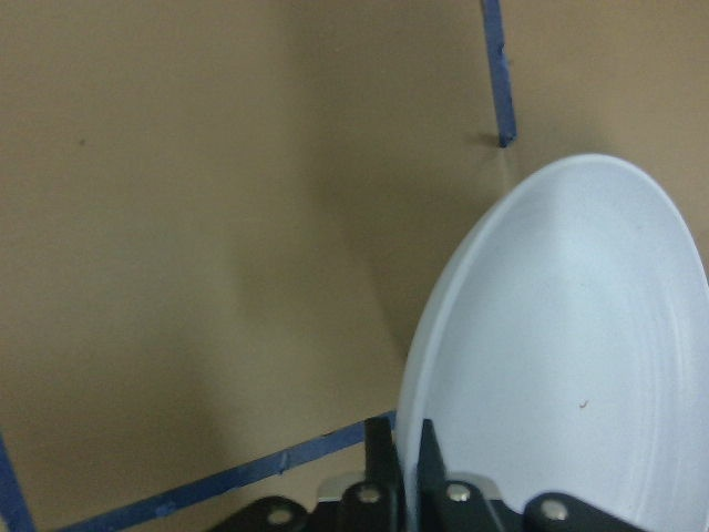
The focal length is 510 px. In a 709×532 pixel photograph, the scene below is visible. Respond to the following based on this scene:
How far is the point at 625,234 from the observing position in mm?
211

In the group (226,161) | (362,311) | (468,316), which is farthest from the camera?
(362,311)

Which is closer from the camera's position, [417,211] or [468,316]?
[468,316]

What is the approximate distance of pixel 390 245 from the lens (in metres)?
0.237

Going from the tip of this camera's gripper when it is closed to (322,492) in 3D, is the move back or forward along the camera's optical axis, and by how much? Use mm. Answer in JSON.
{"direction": "back", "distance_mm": 40}

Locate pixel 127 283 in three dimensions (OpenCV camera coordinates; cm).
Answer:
(-9.3, 0.6, 20.7)

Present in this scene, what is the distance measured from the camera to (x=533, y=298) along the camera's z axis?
0.649 feet

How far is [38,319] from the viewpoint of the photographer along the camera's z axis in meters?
0.200

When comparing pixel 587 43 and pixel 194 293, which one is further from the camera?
pixel 587 43

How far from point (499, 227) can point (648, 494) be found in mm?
148

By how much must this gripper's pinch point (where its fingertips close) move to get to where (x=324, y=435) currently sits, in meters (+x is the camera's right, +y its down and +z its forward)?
(-0.028, 0.020, 0.078)

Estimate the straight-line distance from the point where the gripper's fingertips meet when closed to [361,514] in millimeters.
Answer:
55

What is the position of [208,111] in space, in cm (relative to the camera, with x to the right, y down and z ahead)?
(-6.1, -6.4, 21.0)

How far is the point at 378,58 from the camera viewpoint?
227 millimetres

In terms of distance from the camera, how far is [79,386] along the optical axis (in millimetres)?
206

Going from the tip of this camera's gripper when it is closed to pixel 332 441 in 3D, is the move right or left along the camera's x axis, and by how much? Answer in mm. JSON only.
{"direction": "left", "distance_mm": 24}

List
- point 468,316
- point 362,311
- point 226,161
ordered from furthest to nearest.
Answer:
1. point 362,311
2. point 226,161
3. point 468,316

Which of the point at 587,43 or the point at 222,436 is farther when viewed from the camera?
the point at 587,43

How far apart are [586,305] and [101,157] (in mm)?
203

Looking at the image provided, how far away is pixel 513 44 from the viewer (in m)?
0.245

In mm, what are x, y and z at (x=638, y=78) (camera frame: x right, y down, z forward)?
(146, -99, 266)

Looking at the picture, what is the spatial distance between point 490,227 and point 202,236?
0.117 meters

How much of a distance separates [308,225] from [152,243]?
6.5 cm

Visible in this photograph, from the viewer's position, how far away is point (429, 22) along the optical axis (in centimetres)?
23.2

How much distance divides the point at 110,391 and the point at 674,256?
9.62 inches

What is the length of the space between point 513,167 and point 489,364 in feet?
0.346

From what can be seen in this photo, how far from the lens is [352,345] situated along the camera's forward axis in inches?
9.35
